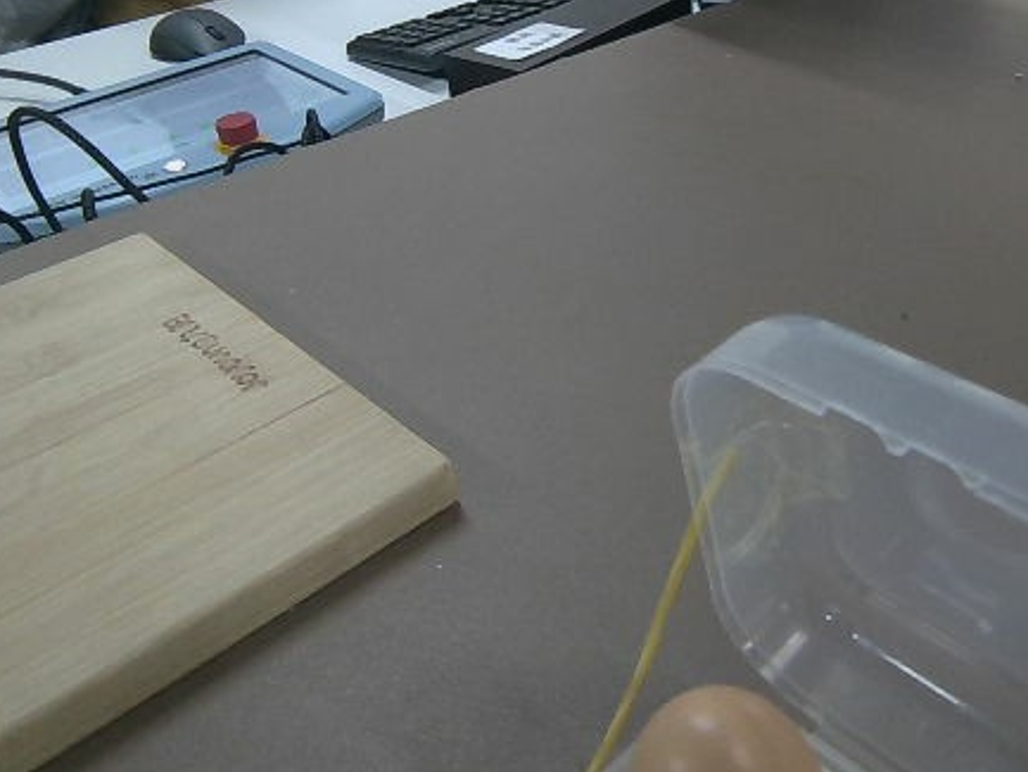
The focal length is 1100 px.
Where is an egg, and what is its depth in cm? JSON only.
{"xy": [715, 756], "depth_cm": 21.0}
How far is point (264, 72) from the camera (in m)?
0.950
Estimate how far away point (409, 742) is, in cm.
28.3
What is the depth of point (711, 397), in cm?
21.1
